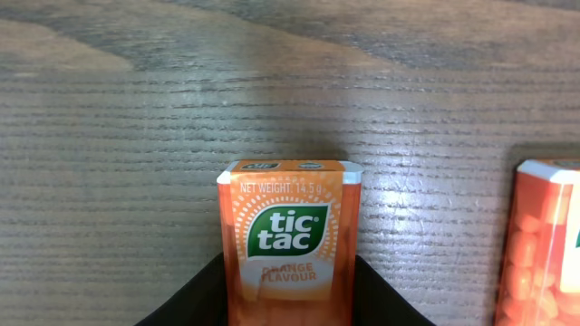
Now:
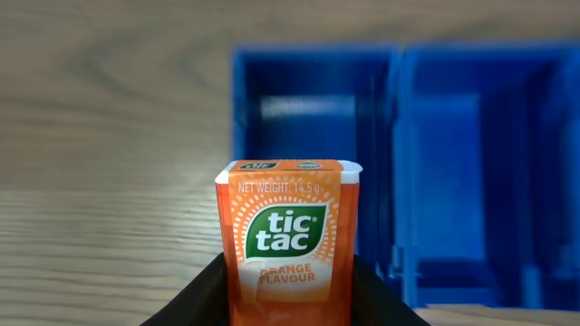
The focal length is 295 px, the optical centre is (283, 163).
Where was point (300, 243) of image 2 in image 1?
moved
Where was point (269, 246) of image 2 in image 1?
moved
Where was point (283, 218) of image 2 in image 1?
moved
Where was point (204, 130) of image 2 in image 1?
out of view
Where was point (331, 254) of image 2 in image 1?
moved
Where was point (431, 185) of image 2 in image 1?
out of view
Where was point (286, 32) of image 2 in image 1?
out of view
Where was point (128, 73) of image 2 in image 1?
out of view
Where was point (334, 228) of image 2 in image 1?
moved
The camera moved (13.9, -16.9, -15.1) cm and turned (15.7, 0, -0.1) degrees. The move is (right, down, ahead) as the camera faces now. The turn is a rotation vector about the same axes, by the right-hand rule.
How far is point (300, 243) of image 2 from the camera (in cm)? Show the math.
Match in image 1: it moved, so can't triangulate
Depth by eye ≈ 7.7 cm
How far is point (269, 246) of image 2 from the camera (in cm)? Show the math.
Match in image 1: it moved, so can't triangulate
Depth by eye ≈ 7.8 cm
